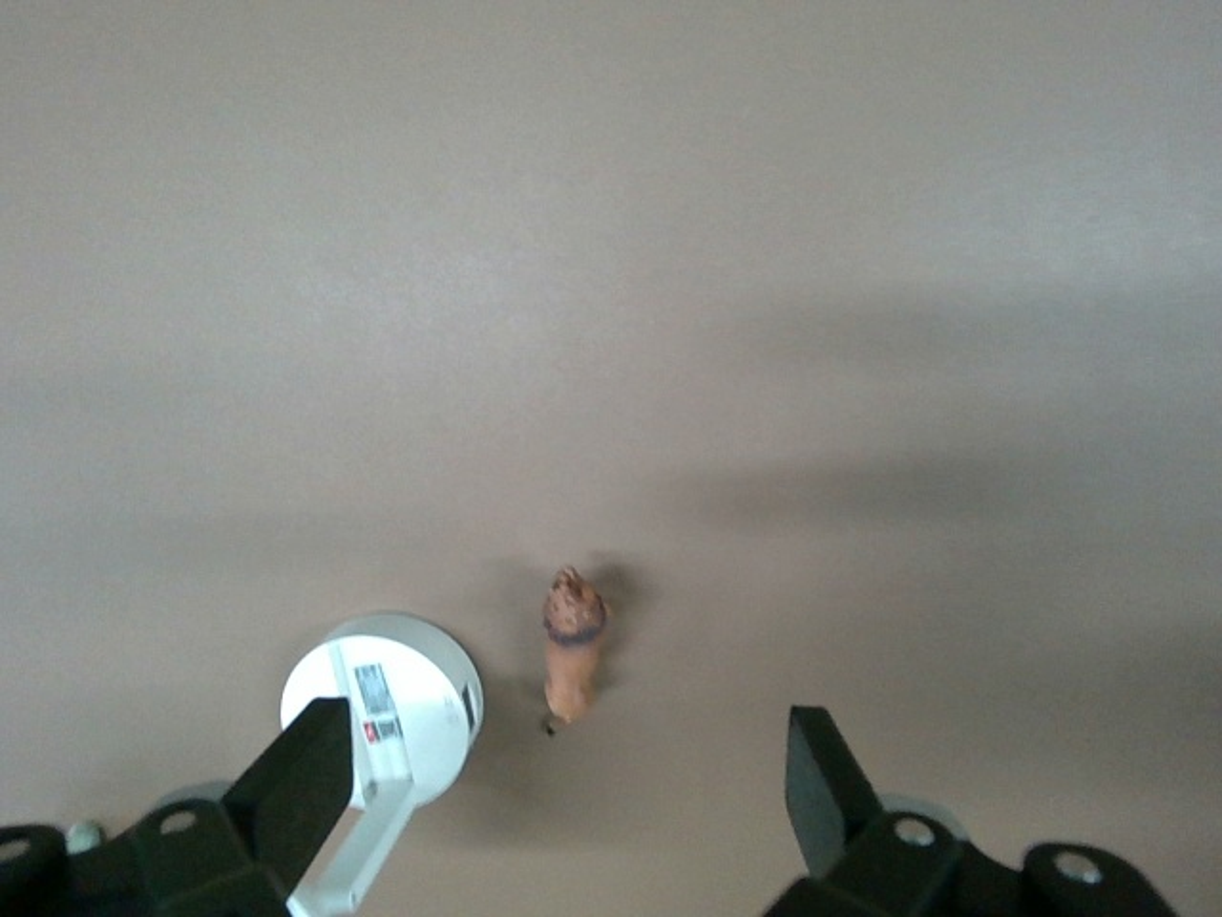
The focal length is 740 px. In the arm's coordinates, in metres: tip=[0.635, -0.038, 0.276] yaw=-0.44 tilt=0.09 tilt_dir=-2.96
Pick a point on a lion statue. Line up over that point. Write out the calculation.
Lion statue: pixel (571, 644)
Going straight down, the gripper lands at: (636, 504)
Error right in the picture ≈ -0.031 m
Error up in the picture ≈ -0.062 m
Picture right, in the arm's axes = (cos(yaw), sin(yaw)) = (cos(-0.44), sin(-0.44)) = (0.905, -0.426)
Picture up, in the arm's axes = (-sin(yaw), cos(yaw)) = (0.426, 0.905)
Move = error right × picture right + error up × picture up = -0.031 × (0.905, -0.426) + (-0.062) × (0.426, 0.905) = (-0.054, -0.043) m
Target = tip + move = (0.635, -0.038) + (-0.054, -0.043) = (0.581, -0.081) m
Length of the move = √((-0.054)² + (-0.043)²) = 0.069 m
Lined up to begin with (within 0.02 m)? 0.069 ≥ 0.02, so no
